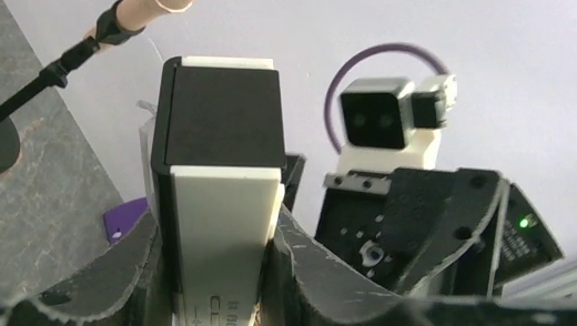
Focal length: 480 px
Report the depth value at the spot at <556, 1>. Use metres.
I'd say 0.763m.
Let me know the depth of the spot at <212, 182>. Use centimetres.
About 8.0cm.
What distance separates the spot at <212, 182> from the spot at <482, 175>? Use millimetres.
211mm or so.
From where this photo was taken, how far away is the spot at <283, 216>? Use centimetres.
Roughly 12.2cm.
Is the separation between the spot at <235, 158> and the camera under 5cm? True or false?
False.
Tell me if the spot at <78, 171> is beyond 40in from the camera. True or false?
False.
